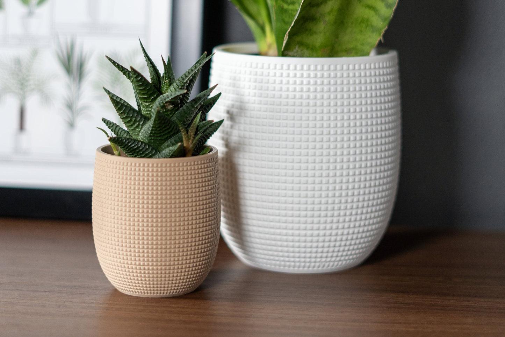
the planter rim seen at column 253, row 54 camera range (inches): 25
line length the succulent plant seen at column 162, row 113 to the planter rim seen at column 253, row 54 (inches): 6
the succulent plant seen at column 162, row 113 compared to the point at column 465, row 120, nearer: succulent plant seen at column 162, row 113
